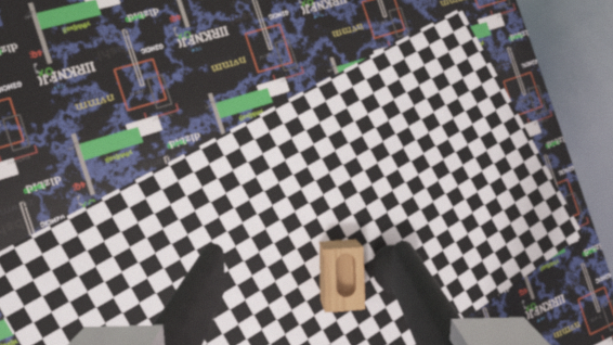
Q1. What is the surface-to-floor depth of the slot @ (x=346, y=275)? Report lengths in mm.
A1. 15

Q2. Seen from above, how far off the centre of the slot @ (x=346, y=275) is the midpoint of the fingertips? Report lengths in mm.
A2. 113

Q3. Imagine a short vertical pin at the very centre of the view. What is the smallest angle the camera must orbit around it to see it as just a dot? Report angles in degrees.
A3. 6

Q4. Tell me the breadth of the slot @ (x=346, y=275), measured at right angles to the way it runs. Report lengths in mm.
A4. 24

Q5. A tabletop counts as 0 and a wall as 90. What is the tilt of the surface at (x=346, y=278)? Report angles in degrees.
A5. 0

